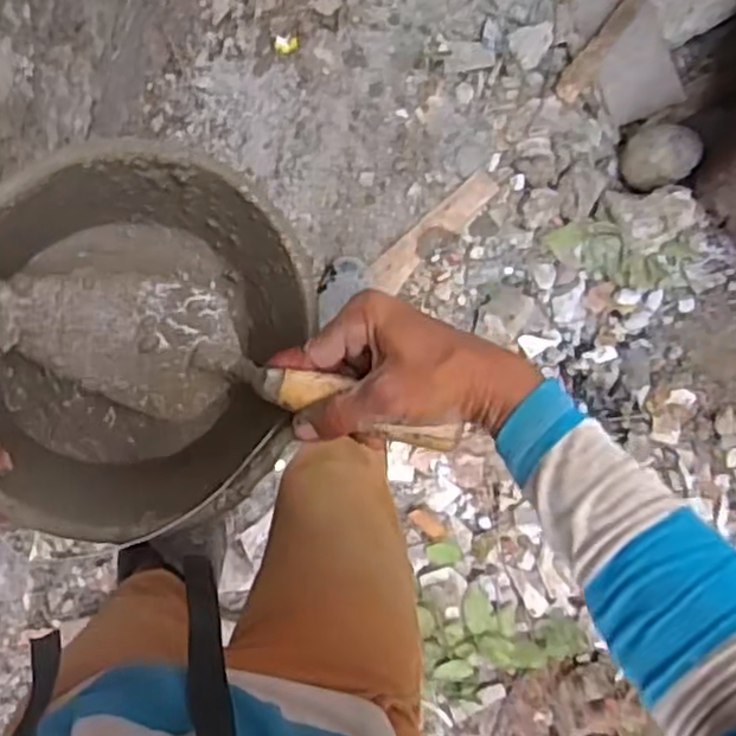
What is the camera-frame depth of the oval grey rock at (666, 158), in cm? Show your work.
Opposite edges: (618, 158), (702, 158)
Physical size parallel to the image plane: about 13.5 cm
Size in pixels = 702 - 618 = 84 px
Focal length: about 780 px
Distance from the camera = focal length * physical size / size in pixels = 780 * 13.5 / 84 = 125.4 cm
